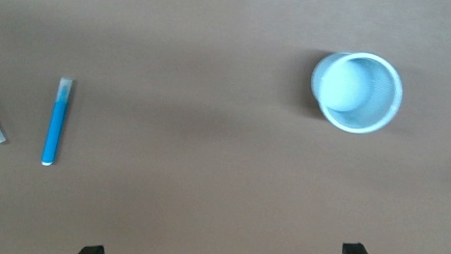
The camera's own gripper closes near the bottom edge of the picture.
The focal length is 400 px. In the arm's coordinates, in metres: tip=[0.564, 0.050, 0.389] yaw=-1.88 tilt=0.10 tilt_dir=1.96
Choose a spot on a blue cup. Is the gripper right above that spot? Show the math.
Blue cup: pixel (357, 93)
Spot straight below the gripper: (263, 96)
Gap right in the picture ≈ 0.125 m
Gap up in the picture ≈ 0.005 m
Picture right, in the arm's axes = (cos(yaw), sin(yaw)) = (cos(-1.88), sin(-1.88)) = (-0.304, -0.953)
Picture up, in the arm's axes = (-sin(yaw), cos(yaw)) = (0.953, -0.304)
Move = gap right × picture right + gap up × picture up = 0.125 × (-0.304, -0.953) + 0.005 × (0.953, -0.304) = (-0.033, -0.121) m
New position = tip + move = (0.564, 0.050) + (-0.033, -0.121) = (0.531, -0.071) m
Distance to move = √((-0.033)² + (-0.121)²) = 0.125 m
Lined up (within 0.02 m)? 0.125 ≥ 0.02, so no
